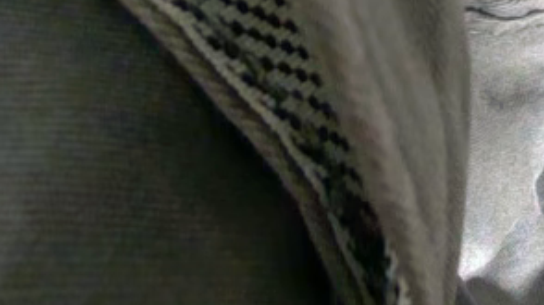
In this picture, how far from the camera is the spot at pixel <80, 169>?

3.0 in.

Compute the depth of the spot at pixel <222, 43> in camera coordinates.

It's about 3.1 in away.

What distance separates the spot at pixel <295, 58> from the camera?

That's 3.3 in.

Estimate the camera's range to the spot at pixel <15, 61>.

Around 2.9 in.

Depth of the spot at pixel <346, 67> from the viewer?

It's 3.2 in away.

